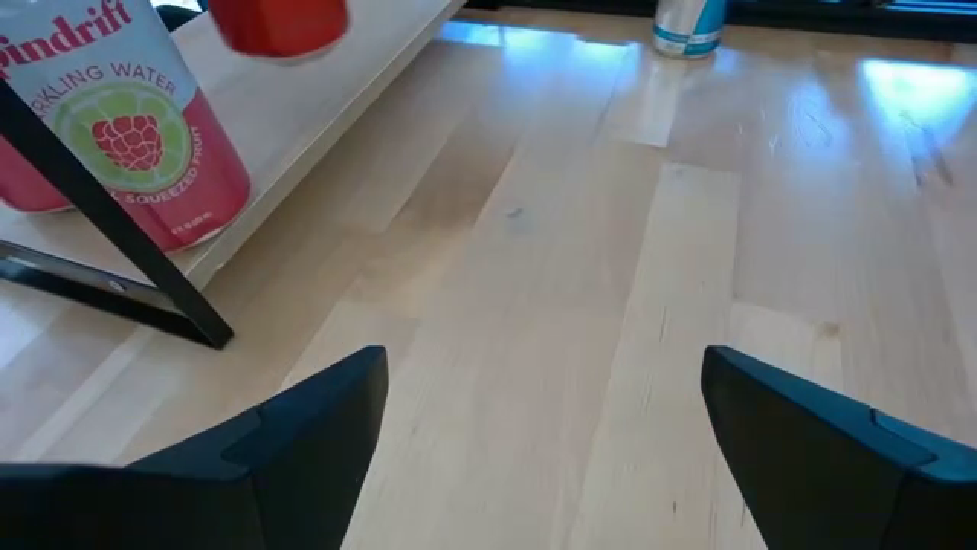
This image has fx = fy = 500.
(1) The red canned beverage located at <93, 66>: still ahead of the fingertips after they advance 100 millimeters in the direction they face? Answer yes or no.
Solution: No.
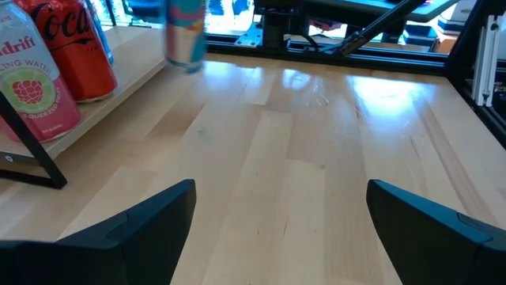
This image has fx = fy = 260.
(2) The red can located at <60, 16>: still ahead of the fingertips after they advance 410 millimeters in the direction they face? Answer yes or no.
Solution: No.
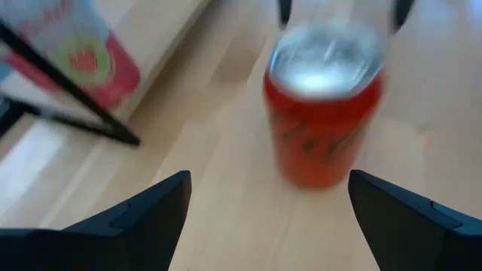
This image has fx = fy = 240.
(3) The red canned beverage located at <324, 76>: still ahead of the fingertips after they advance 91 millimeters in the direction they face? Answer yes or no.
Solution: No.
